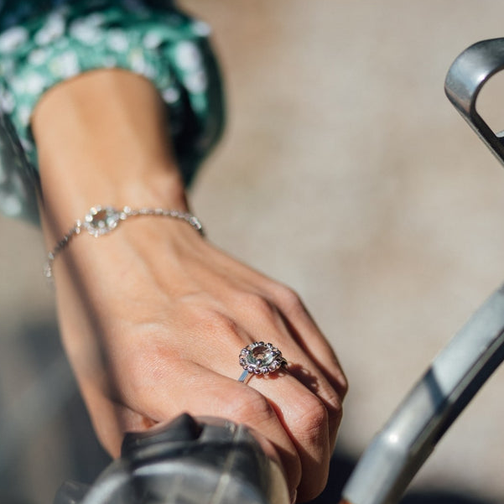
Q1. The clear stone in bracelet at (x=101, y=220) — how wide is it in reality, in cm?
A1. 1.1 centimetres.

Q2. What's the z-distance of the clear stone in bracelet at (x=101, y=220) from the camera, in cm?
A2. 45.8 centimetres.

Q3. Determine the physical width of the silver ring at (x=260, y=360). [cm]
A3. 1.4 centimetres.

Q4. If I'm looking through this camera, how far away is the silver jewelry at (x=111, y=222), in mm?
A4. 458 millimetres.

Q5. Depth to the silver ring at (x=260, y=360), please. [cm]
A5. 39.5 centimetres.

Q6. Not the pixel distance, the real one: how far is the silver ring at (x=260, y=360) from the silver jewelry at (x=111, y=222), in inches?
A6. 3.9 inches.

